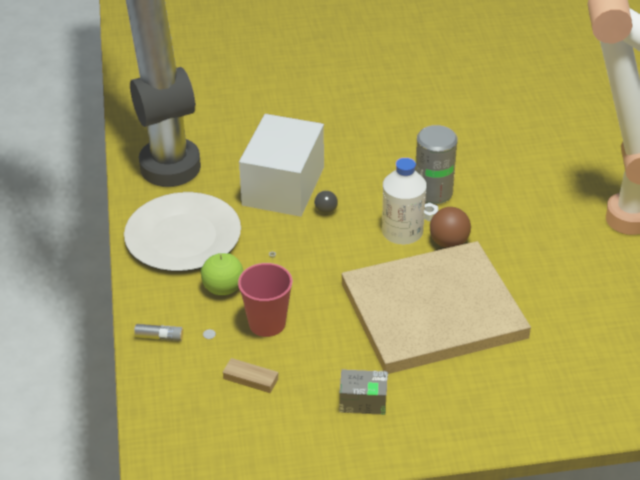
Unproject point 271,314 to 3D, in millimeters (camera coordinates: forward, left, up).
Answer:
(1822, 71, -109)

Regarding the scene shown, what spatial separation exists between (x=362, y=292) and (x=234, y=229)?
25.7 cm

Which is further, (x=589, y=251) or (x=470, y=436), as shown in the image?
(x=589, y=251)

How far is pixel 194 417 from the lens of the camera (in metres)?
1.751

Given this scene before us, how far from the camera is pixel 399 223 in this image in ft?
6.505

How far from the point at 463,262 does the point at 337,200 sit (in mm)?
245

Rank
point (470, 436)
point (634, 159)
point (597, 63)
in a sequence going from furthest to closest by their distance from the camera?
point (597, 63)
point (634, 159)
point (470, 436)

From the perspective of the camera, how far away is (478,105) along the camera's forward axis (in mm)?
2287

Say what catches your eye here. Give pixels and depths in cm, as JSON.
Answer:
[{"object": "can", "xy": [437, 162], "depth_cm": 201.7}, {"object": "box", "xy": [434, 307], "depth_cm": 187.1}]

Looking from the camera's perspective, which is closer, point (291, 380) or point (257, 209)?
point (291, 380)

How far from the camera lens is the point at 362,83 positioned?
2342mm

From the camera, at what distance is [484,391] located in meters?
1.782

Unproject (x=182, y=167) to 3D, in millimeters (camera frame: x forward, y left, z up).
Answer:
(2106, 232, 122)

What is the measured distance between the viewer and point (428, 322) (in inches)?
72.75

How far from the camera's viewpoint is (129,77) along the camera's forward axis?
2362mm

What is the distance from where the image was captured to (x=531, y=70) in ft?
7.770

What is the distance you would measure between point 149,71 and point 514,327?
70.6 cm

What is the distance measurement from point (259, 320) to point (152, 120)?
41.1cm
